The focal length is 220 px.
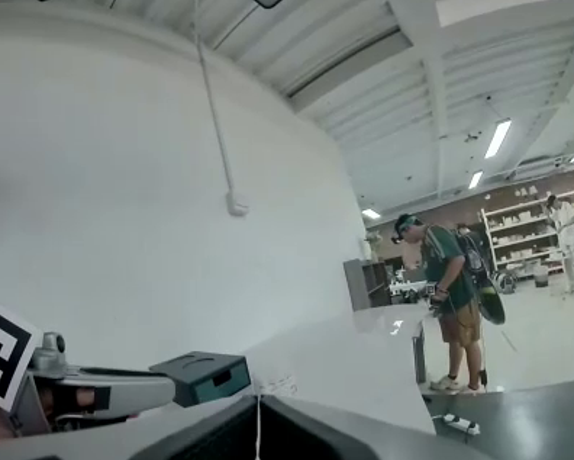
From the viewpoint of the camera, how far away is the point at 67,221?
1.340 feet

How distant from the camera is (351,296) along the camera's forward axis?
1.520 m

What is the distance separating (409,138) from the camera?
9.197 feet

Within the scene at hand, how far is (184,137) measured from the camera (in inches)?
32.55

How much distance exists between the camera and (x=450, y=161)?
3.279 metres

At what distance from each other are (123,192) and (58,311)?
380mm

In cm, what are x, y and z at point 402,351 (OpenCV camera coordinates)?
(27.9, 26.8, 43.5)

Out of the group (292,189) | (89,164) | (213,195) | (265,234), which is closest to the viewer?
(89,164)

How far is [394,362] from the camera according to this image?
0.393 metres

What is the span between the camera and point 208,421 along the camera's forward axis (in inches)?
2.35

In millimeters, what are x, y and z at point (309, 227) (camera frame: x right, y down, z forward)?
(137, -19, 1354)

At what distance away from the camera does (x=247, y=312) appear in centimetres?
75.9

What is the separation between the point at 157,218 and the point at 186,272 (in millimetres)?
193

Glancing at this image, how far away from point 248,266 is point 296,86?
5.797 feet

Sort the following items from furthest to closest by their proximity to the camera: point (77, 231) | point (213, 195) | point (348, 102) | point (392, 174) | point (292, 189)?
point (392, 174) > point (348, 102) > point (292, 189) > point (213, 195) > point (77, 231)

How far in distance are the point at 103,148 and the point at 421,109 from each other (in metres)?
2.934

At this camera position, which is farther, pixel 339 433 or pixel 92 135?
pixel 92 135

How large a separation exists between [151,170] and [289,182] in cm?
83.0

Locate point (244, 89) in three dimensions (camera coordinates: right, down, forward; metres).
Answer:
(-0.254, -0.938, 1.372)

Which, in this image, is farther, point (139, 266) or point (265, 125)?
point (265, 125)

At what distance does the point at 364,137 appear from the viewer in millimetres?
2718

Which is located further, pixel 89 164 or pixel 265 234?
pixel 265 234
